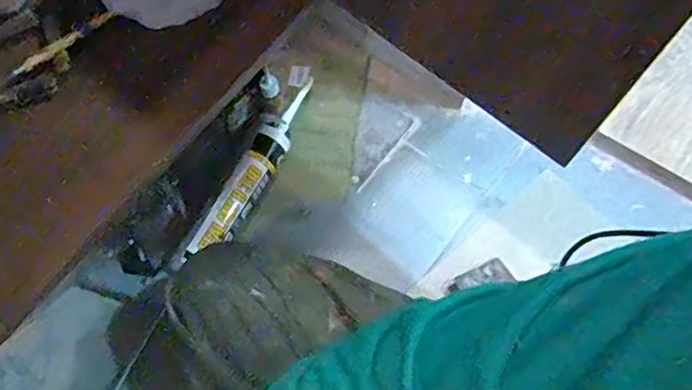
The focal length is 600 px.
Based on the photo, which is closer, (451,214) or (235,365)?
(235,365)

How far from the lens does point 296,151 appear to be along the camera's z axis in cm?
76.2

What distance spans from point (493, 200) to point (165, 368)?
1.441 feet

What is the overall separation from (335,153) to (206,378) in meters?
0.317

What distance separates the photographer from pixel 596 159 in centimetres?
76.5

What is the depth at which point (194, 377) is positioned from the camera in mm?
657

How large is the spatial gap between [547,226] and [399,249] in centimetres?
17.5

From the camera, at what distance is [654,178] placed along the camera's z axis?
2.480 feet

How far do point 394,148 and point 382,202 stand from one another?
72mm

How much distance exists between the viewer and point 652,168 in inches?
29.76

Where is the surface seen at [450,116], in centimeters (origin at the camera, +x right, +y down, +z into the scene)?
(13.0, -10.0, 79.1)

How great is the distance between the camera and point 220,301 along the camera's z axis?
676 millimetres

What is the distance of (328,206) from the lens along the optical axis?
74.6 cm

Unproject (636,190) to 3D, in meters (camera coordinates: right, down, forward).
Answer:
(0.331, -0.006, 0.757)

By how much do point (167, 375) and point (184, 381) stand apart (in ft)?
0.070

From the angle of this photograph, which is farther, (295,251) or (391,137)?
(391,137)

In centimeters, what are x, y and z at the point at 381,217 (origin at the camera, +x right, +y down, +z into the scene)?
(4.2, 2.7, 75.9)

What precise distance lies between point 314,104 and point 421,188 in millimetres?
176

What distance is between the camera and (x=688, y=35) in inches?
31.12

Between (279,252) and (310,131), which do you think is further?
(310,131)

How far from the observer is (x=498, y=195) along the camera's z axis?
0.767 meters
